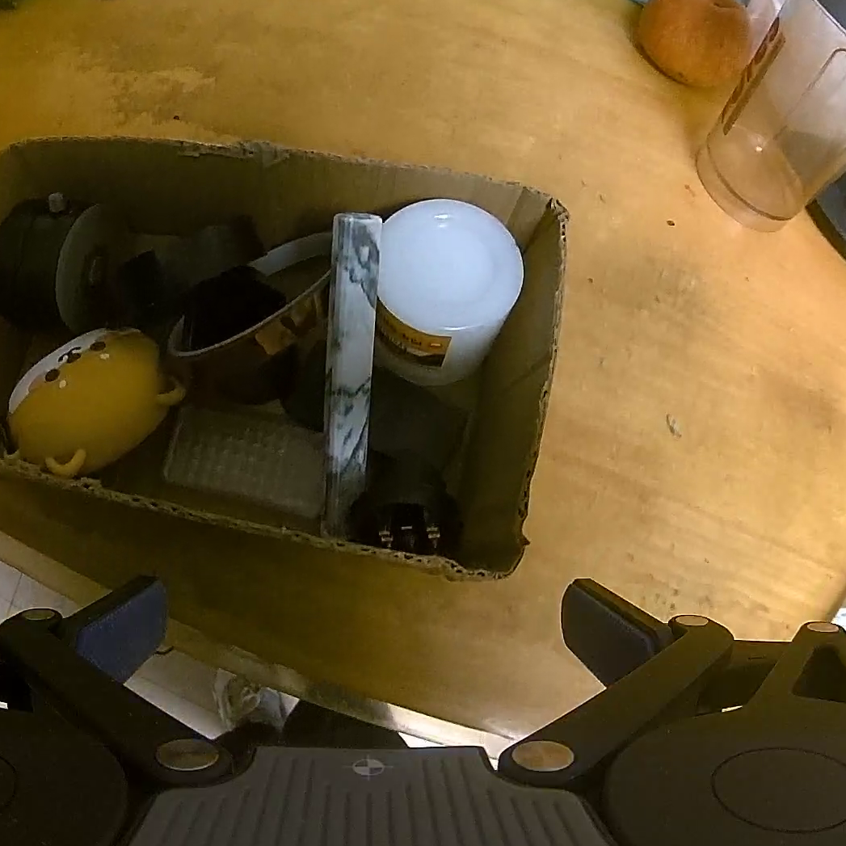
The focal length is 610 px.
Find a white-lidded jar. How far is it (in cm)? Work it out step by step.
Location: (444, 288)
Opposite edges: (377, 291), (519, 294)
Apparent span = √((519 - 377)² + (294 - 291)²) = 142 px
True span ≈ 4.9 cm
Depth = focal length × true span / apparent span = 610 × 4.9 / 142 = 21.0 cm
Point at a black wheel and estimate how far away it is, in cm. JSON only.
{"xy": [30, 268], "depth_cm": 21.2}
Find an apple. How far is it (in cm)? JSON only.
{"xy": [693, 34], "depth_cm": 27.5}
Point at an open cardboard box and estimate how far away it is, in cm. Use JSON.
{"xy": [502, 426], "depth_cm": 21.2}
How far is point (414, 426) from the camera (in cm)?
24.2
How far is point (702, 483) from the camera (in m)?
0.255
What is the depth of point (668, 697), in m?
0.066
